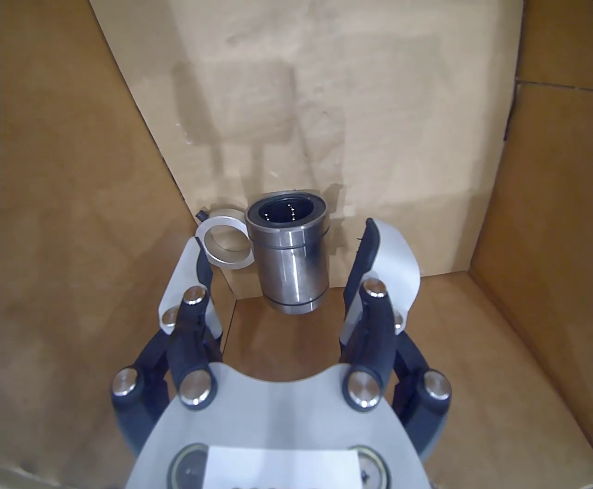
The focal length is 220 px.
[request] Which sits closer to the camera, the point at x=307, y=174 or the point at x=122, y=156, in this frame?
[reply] The point at x=122, y=156
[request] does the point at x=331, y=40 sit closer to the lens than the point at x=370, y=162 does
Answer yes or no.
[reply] Yes
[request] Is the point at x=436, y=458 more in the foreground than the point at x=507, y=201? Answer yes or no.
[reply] Yes
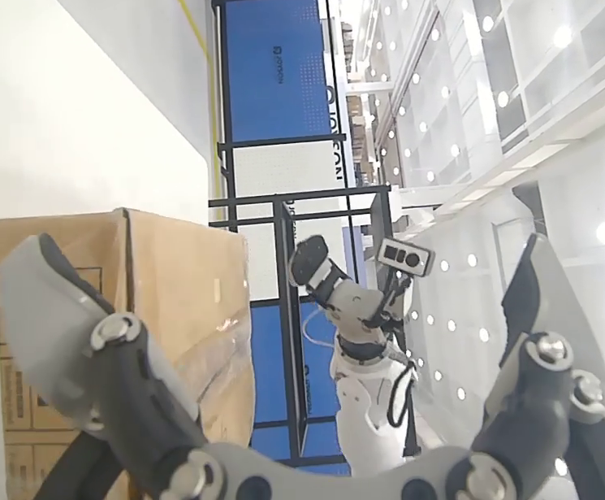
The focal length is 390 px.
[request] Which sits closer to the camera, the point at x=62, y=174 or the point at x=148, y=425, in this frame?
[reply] The point at x=148, y=425
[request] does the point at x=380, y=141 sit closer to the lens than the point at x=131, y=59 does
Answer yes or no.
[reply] No
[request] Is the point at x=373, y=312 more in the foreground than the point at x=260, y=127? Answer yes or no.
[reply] Yes
